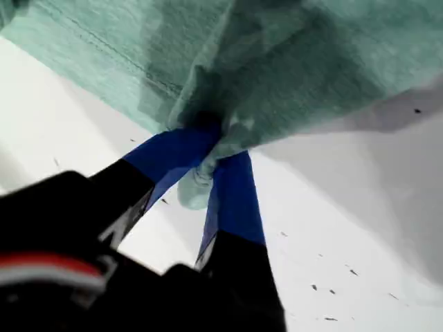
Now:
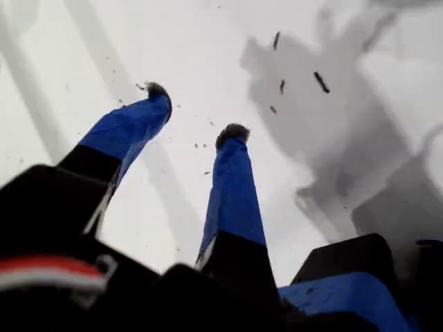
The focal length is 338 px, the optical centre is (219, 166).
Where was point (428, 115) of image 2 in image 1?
out of view
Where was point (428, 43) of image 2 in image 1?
out of view
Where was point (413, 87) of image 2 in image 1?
out of view
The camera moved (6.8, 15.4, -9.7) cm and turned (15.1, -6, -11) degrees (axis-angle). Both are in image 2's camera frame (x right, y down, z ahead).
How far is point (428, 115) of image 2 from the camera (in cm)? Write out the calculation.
In image 1: out of view, so can't triangulate
Estimated depth ~ 18.6 cm
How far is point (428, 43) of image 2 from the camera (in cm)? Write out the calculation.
In image 1: out of view, so can't triangulate
Estimated depth ~ 17.6 cm
